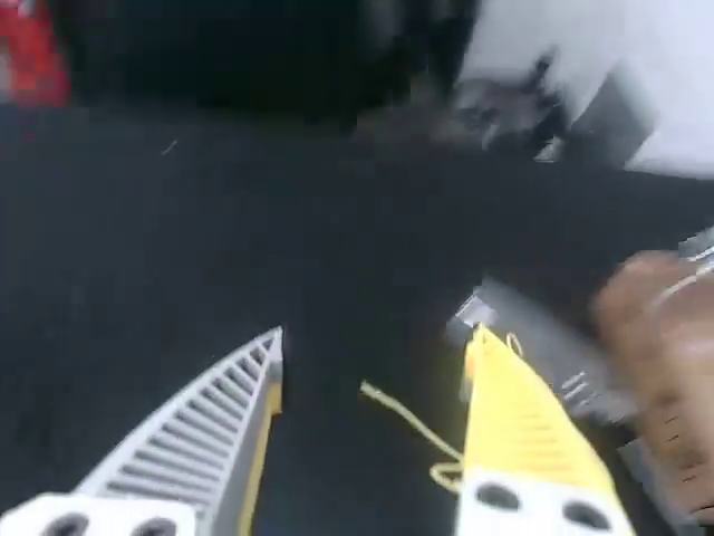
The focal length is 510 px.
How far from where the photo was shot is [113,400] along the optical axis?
27.8cm

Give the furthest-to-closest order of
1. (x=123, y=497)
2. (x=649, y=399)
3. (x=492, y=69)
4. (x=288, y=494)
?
1. (x=492, y=69)
2. (x=649, y=399)
3. (x=288, y=494)
4. (x=123, y=497)

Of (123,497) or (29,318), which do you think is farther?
(29,318)

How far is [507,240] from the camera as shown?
1.256 feet

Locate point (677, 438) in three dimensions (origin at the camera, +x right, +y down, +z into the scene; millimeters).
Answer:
(192, 100, 291)

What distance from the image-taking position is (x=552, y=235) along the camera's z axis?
0.391 m

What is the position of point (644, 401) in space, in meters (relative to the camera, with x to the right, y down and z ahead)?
(0.185, 0.085, 0.314)

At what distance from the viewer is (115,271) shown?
1.074ft

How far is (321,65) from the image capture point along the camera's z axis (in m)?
0.750

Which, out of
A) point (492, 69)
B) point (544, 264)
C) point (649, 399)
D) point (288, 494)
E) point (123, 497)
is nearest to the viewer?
point (123, 497)

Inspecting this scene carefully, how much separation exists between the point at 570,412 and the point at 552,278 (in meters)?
0.105

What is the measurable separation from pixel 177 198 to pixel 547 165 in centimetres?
30.7

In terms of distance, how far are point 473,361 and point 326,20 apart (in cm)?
68.3

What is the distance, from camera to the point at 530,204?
0.409 metres

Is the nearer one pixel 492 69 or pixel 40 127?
pixel 40 127

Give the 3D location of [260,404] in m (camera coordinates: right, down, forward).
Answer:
(-0.017, 0.030, 0.106)

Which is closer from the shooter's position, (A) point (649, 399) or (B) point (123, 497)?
(B) point (123, 497)

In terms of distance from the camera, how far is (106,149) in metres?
0.392

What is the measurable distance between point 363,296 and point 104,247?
17.5 centimetres

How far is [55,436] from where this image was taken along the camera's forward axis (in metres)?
0.263

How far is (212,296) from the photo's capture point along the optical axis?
12.76 inches

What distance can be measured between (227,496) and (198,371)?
22.1 cm

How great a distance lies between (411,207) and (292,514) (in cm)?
23.2
